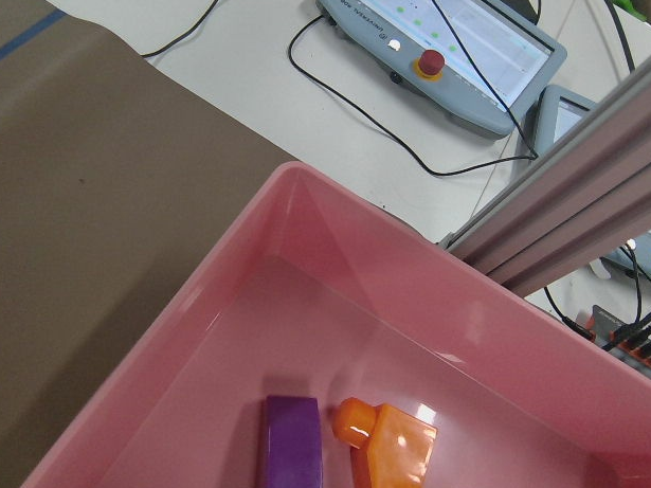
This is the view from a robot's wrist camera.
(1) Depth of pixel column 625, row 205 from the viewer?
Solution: 250 millimetres
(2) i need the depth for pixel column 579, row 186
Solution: 255 millimetres
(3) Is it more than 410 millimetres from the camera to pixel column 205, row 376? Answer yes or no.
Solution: no
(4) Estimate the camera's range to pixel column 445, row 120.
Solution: 617 millimetres
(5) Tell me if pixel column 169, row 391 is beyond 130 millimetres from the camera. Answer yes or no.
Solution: yes
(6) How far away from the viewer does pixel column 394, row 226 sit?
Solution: 275 millimetres
